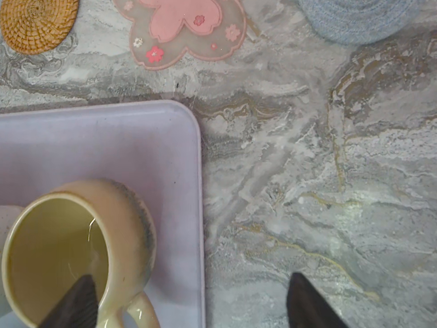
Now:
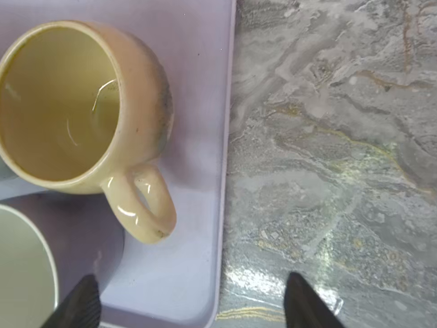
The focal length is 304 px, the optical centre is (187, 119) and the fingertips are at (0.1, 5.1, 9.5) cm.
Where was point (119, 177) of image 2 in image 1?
[112, 320]
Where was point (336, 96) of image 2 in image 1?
[289, 214]
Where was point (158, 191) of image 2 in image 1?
[146, 317]
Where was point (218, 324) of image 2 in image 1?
out of view
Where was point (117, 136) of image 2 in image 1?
[108, 289]
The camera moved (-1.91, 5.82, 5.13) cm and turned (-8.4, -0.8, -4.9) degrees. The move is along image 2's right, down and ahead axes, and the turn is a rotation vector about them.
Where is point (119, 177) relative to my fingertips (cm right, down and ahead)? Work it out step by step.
Match in image 1: (112, 320)
Lens distortion: small, but non-square pixels can throw off triangulation
Estimated depth ≈ 16.4 cm
Right of the camera ≈ -3.7 cm
Down from the camera ≈ 2.9 cm
Offset = (right, down, depth) - fingertips = (-3.7, 2.9, 16.4) - (0.1, 5.1, 9.5) = (-3.8, -2.2, 6.9) cm
If I closed now, would that point be between the fingertips? no
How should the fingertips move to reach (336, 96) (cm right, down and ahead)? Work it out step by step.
Match in image 1: (289, 214)
Lens distortion: small, but non-square pixels can throw off triangulation
Estimated depth ≈ 21.1 cm
Right of the camera = (x - centre x) × depth / focal length = (336 - 187) × 21.1 / 304 = 10.3 cm
Down from the camera = (y - centre y) × depth / focal length = (96 - 119) × 21.1 / 304 = -1.6 cm
Offset = (right, down, depth) - fingertips = (10.3, -1.6, 21.1) - (0.1, 5.1, 9.5) = (10.2, -6.7, 11.6) cm
If I closed now, would that point be between the fingertips? no
